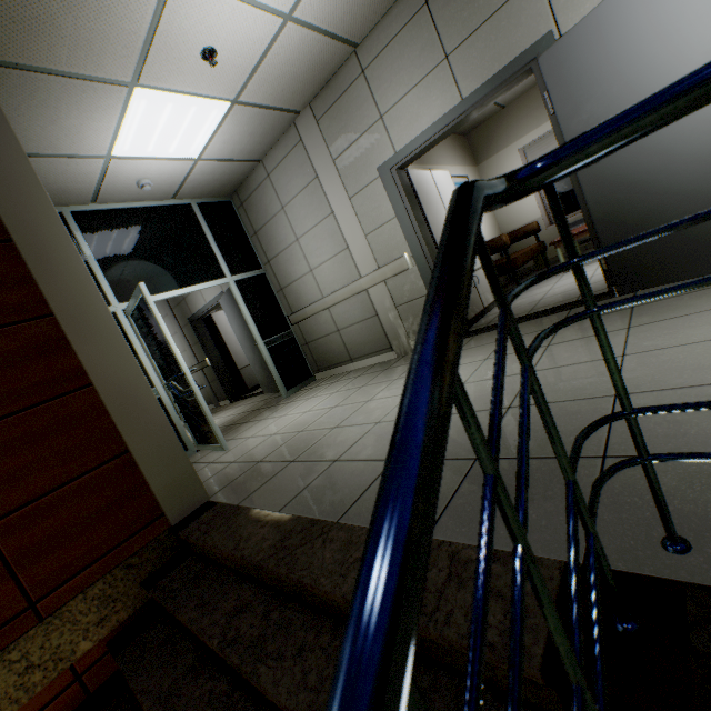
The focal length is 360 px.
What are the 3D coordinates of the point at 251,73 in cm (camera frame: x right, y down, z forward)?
(-100, -272, 343)

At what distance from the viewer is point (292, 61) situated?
349 centimetres

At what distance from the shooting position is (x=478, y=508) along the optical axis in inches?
51.7

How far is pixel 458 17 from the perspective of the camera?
3.11 meters

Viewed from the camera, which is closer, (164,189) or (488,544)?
(488,544)

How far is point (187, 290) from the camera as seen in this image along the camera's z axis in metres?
4.91

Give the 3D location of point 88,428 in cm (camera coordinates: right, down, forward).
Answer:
(-171, 47, 228)

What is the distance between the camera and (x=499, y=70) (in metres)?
3.05

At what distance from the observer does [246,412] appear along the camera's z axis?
5.99m

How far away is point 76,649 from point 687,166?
15.9 ft

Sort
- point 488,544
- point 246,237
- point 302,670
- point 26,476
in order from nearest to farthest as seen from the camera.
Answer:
point 488,544
point 302,670
point 26,476
point 246,237

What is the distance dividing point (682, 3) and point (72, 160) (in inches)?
195

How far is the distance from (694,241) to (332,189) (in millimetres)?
3593

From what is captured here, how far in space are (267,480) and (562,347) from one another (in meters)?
2.30

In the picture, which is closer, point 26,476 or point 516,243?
point 26,476

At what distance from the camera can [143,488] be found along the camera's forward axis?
241 cm

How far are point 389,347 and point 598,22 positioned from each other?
3.51m

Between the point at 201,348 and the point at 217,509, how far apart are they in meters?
6.65

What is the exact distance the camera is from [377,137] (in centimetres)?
394

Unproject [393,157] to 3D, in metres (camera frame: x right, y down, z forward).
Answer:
(0.42, -2.17, 3.88)

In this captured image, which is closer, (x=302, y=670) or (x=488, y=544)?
(x=488, y=544)

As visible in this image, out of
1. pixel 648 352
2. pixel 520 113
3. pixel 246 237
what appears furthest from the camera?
pixel 520 113

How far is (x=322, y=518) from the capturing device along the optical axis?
5.62 ft
